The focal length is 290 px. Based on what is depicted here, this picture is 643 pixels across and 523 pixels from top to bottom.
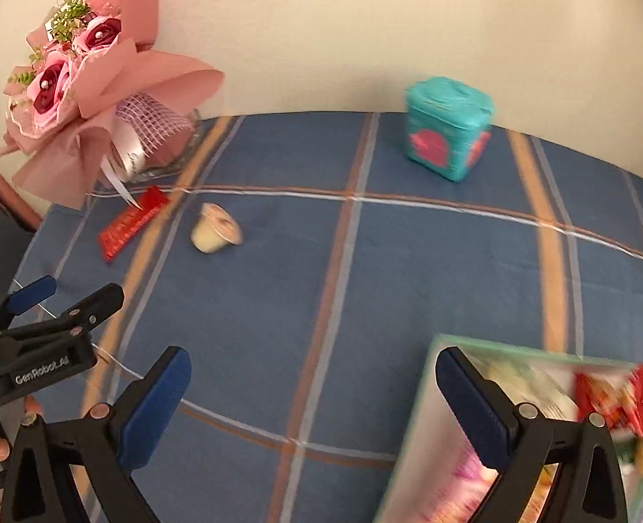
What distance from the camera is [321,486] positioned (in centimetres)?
17.1

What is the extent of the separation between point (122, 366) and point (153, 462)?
0.341 feet

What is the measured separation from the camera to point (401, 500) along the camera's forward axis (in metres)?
0.153

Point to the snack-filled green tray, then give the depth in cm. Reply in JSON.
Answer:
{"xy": [431, 419], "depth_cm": 18.3}

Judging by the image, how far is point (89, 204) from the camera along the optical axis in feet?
1.241

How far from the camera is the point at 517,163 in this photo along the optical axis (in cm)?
28.8

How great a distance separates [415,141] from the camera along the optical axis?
0.280 m

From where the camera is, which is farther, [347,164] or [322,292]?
[347,164]

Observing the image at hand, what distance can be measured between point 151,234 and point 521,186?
44.5 cm

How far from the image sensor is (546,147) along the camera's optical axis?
0.298 metres

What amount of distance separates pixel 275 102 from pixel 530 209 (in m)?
0.367

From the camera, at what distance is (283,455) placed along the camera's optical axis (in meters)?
0.186

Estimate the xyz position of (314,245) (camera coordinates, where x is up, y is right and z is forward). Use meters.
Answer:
(0.015, -0.006, 0.269)

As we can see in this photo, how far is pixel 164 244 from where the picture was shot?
0.300 metres

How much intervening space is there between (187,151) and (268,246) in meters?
0.233

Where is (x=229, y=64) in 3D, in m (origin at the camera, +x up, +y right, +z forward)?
(0.282, -0.129, 0.329)

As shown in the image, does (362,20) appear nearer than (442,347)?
No

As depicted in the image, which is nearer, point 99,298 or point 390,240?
point 99,298

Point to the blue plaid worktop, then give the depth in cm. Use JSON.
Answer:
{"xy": [336, 281], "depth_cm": 24.9}
